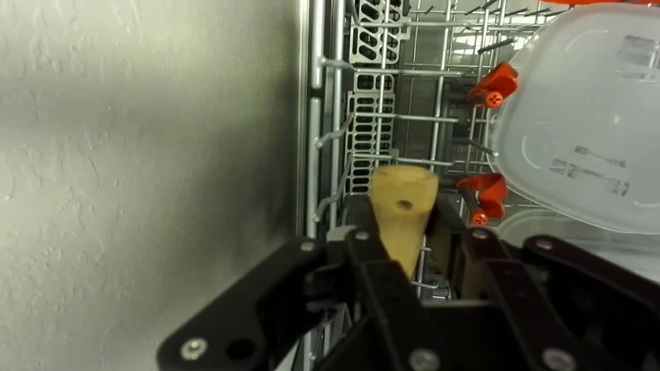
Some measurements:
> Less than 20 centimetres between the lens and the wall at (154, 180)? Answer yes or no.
no
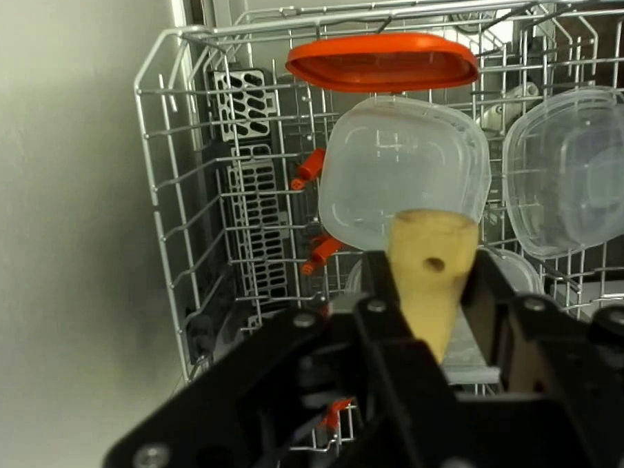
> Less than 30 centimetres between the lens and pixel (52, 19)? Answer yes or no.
no
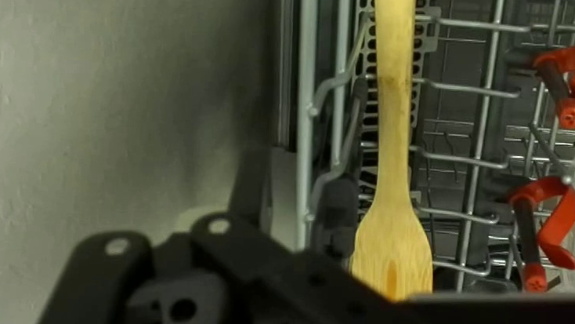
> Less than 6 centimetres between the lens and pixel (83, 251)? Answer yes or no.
no
